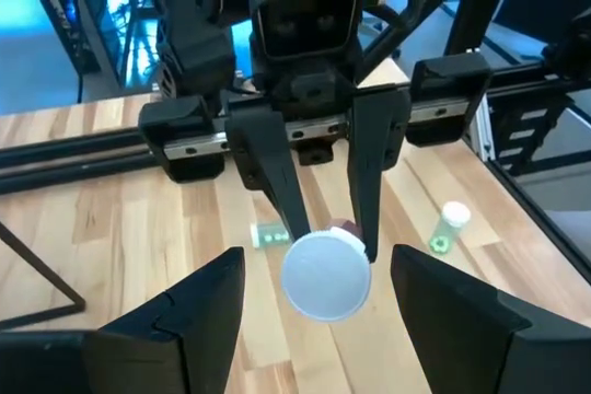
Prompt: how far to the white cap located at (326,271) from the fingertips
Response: 0.7 cm

